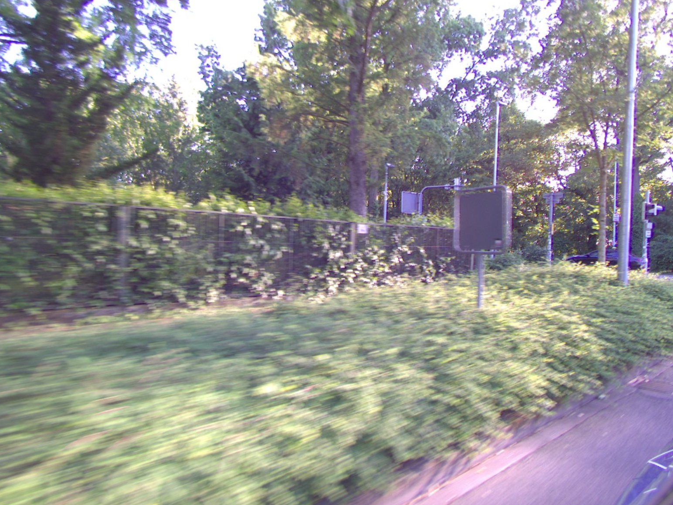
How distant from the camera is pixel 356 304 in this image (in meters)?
5.34

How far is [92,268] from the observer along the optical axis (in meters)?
6.41

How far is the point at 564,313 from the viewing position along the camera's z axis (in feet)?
17.2

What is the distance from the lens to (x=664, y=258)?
30176mm

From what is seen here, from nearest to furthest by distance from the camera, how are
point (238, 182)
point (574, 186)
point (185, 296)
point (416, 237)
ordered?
point (185, 296)
point (416, 237)
point (238, 182)
point (574, 186)

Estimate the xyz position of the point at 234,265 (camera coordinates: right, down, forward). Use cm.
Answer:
(-190, 24, 795)

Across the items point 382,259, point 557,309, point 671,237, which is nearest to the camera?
point 557,309

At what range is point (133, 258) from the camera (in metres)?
7.08

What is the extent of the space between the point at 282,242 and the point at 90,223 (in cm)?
360

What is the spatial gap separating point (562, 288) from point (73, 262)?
24.0 feet

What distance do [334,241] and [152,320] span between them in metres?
4.27

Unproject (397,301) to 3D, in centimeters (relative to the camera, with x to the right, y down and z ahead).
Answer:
(76, 58, 541)

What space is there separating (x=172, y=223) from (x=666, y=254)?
3410 centimetres

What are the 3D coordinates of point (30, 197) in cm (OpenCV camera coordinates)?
(-450, -78, 613)

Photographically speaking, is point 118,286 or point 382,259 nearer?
point 118,286

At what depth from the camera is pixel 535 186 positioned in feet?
171

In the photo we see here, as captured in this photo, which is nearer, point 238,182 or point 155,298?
point 155,298

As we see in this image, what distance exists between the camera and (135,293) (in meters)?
6.82

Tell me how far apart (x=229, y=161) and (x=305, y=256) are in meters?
10.9

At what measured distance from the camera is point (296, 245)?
9.08 metres

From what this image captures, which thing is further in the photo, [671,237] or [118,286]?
[671,237]

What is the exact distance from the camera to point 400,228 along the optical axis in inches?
433

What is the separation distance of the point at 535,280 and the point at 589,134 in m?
4.52
